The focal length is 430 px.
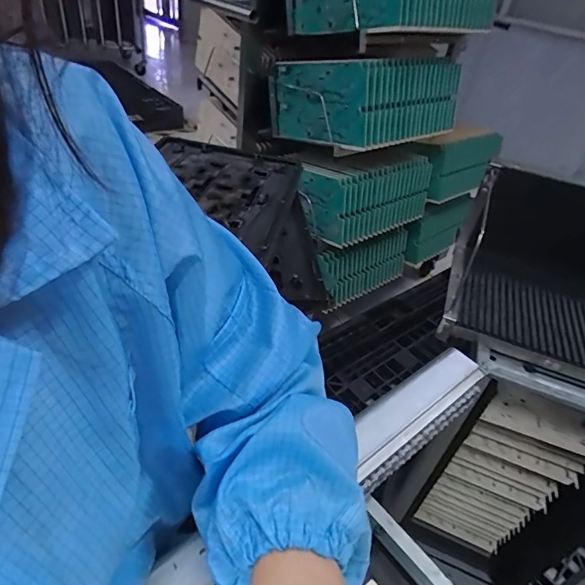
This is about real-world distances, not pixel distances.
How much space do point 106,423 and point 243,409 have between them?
103 mm

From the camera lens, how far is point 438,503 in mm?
843

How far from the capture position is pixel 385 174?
103.9 cm

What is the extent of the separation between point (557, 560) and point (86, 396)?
2.865ft

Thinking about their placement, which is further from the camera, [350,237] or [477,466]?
[350,237]

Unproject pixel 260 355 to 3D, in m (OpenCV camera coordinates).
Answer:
(-0.023, 0.046, 0.313)

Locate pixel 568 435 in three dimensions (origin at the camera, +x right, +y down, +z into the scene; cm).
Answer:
(39.1, 20.3, 61.0)

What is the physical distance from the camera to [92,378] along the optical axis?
0.212 m

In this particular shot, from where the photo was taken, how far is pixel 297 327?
0.338 metres

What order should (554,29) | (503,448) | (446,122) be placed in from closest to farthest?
(503,448) → (446,122) → (554,29)

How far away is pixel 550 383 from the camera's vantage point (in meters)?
0.517

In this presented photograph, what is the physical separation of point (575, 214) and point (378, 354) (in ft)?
2.383

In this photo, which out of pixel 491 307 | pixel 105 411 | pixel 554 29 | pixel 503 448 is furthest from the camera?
pixel 554 29

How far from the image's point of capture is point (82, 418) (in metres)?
0.213

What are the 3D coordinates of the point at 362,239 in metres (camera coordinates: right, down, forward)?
(0.179, -0.135, 1.099)

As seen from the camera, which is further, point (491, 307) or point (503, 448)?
point (503, 448)

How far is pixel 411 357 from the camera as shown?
1.261m

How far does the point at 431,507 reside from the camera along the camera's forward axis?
33.88 inches

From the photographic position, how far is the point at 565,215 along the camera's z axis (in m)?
0.687

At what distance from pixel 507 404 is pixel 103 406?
611mm

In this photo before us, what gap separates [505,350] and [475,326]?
46mm

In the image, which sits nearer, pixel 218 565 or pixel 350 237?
pixel 218 565

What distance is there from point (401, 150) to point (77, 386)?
1052 mm
